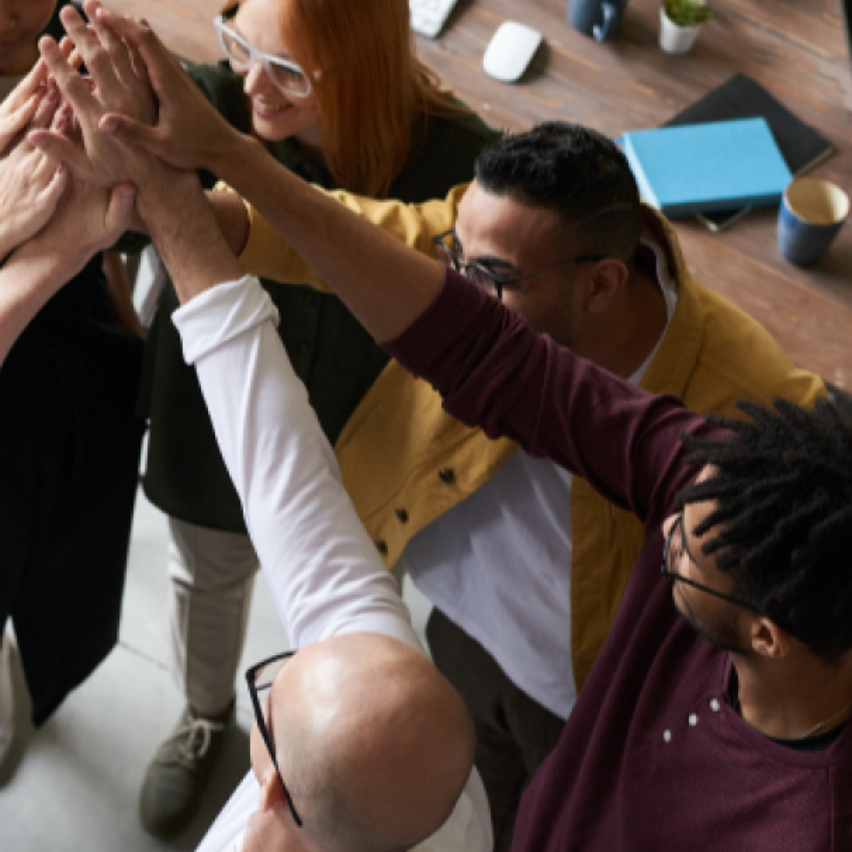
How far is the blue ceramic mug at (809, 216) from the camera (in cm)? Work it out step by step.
Endpoints: (809, 177), (809, 266)
Real size ≈ 14.6 cm
Size in pixels = 266 − 177 = 89 px
Focal length ≈ 1520 px
Distance = focal length × real size / size in pixels = 1520 × 14.6 / 89 = 249.3 cm
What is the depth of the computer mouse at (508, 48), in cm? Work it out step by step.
Endpoints: (525, 25), (495, 78)
Real size ≈ 11.0 cm
Size in pixels = √((525 − 495)² + (78 − 25)²) = 61 px
Distance = focal length × real size / size in pixels = 1520 × 11.0 / 61 = 274.1 cm
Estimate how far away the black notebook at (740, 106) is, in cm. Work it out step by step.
Endpoints: (699, 98), (836, 152)
Real size ≈ 25.9 cm
Size in pixels = √((836 − 699)² + (152 − 98)²) = 147 px
Distance = focal length × real size / size in pixels = 1520 × 25.9 / 147 = 267.8 cm
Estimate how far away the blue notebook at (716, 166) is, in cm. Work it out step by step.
Endpoints: (634, 176), (784, 159)
Real size ≈ 25.6 cm
Size in pixels = √((784 − 634)² + (176 − 159)²) = 151 px
Distance = focal length × real size / size in pixels = 1520 × 25.6 / 151 = 257.7 cm
